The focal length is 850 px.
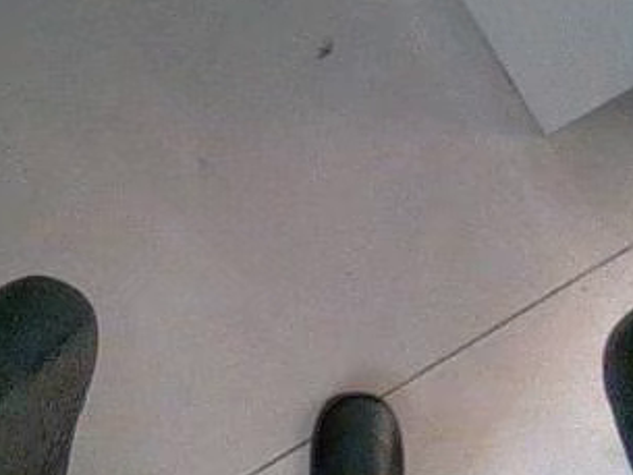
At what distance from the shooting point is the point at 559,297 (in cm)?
63.0

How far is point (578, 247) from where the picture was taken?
0.631 m

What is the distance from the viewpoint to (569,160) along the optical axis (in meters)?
0.632

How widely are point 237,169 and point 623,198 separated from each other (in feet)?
0.946

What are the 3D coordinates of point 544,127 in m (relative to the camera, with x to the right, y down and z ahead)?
(0.169, -0.081, 0.632)

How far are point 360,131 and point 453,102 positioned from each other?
7.2 centimetres

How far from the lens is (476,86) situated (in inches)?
24.87

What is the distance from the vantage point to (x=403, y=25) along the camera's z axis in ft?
2.077

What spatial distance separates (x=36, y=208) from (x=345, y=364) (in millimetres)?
258

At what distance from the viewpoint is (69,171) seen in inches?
24.71

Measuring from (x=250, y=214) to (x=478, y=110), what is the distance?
186 millimetres

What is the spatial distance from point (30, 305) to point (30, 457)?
0.020 meters

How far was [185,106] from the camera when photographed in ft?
2.066

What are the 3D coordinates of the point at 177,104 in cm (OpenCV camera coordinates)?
(-10.3, -9.8, 63.0)

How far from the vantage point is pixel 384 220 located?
62.7 cm

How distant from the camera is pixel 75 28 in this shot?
2.075 feet

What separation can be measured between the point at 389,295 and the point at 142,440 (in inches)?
8.39

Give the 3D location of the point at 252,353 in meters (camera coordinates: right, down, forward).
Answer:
(-0.048, 0.087, 0.622)
